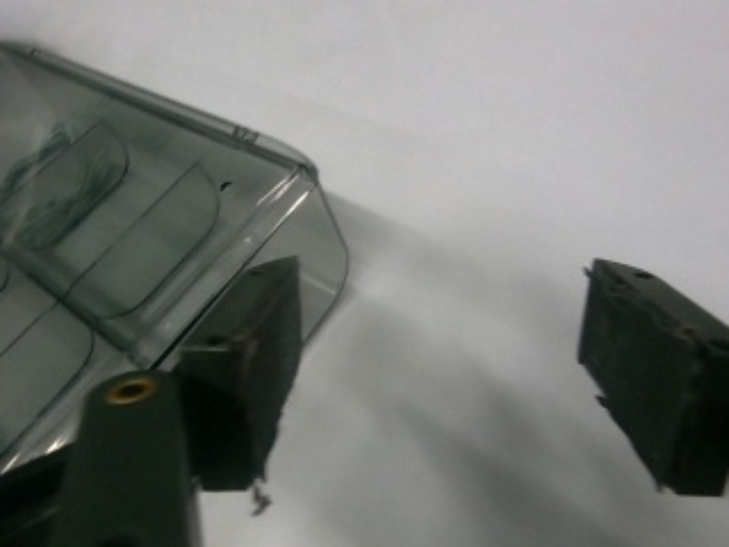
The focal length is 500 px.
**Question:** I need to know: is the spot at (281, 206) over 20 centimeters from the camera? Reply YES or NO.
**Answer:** NO

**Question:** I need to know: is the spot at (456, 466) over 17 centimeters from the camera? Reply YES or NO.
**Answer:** NO

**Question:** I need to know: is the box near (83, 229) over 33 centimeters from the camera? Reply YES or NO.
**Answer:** NO

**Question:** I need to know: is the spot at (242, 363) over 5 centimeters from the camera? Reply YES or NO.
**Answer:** YES

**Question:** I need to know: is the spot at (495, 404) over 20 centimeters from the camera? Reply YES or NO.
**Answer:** NO

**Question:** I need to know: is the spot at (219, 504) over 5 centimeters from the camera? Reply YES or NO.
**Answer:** YES

